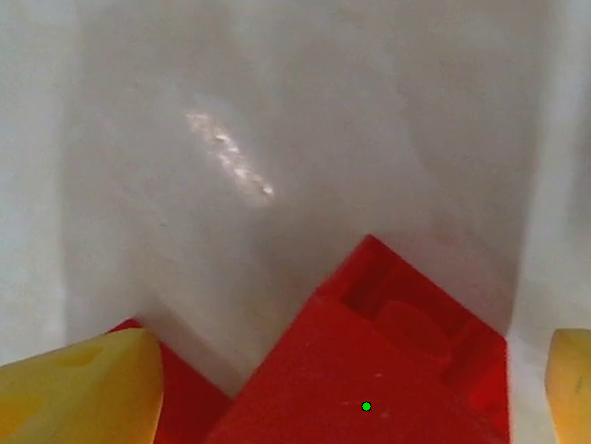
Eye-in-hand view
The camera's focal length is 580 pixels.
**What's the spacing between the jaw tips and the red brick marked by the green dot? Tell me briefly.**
1.6 centimeters.

